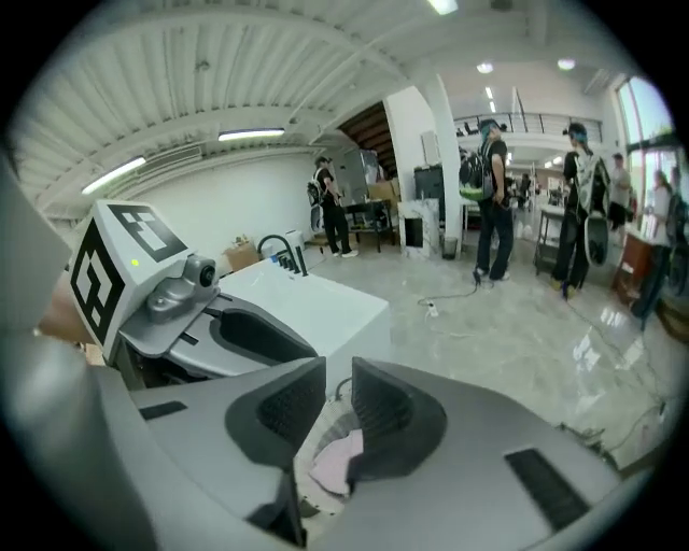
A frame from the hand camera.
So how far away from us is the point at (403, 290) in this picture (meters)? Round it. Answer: About 1.63 m.
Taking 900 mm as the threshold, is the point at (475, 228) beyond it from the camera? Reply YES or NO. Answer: YES.
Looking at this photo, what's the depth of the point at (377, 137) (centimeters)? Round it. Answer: Estimated at 300 cm.
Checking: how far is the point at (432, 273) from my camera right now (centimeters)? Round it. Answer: 178 cm or so.
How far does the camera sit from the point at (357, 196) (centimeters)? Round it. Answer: Looks like 332 cm.
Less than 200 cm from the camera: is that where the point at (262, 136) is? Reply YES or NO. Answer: NO.
